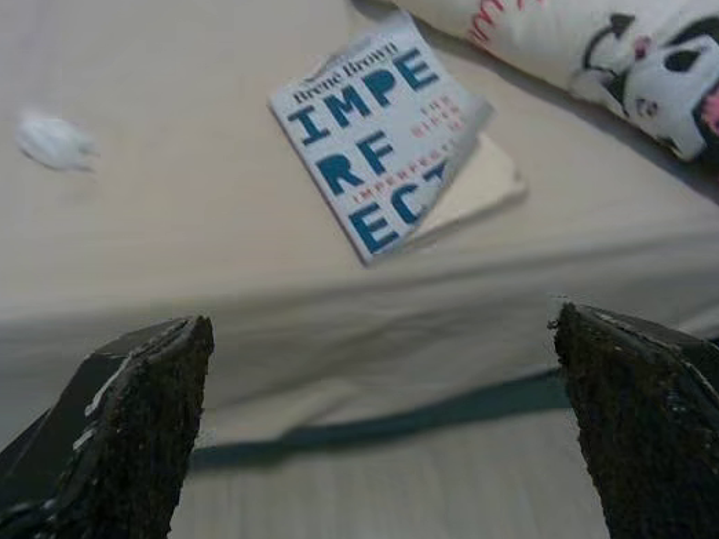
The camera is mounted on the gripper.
Operator: Is the book seen at 387,131 more than 30 centimeters wide, edge to edge?
Robot: No
Operator: Where along the depth axis is the small white crumpled wad seen at 57,142, counting from the camera in cm? Just the number.
Robot: 54.1
